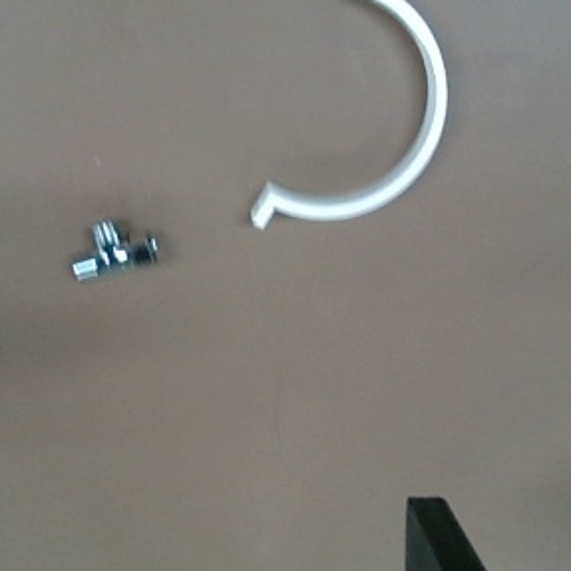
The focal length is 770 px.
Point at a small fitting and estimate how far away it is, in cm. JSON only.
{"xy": [116, 253], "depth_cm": 54.1}
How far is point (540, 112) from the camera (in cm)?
53.5
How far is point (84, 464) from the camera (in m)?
0.599
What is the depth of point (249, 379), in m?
0.582
